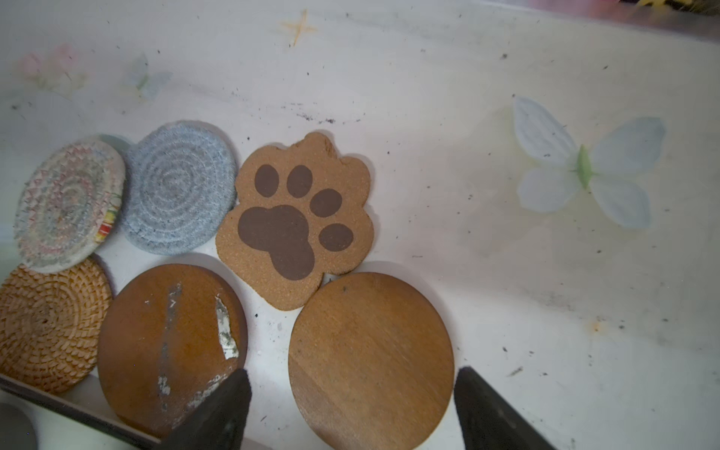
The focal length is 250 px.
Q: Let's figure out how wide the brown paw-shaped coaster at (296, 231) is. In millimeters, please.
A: roughly 118 millimeters
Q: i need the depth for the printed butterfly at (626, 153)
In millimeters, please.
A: I'd say 183 millimeters.
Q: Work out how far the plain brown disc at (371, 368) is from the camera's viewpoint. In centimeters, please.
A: It's roughly 16.9 centimeters from the lens.
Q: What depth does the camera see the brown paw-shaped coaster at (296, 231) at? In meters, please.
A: Somewhere near 0.190 meters.
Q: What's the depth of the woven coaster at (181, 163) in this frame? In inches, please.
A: The woven coaster at (181, 163) sits about 8.2 inches away.
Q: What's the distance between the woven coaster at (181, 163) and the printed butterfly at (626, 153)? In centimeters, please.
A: 34.1 centimeters
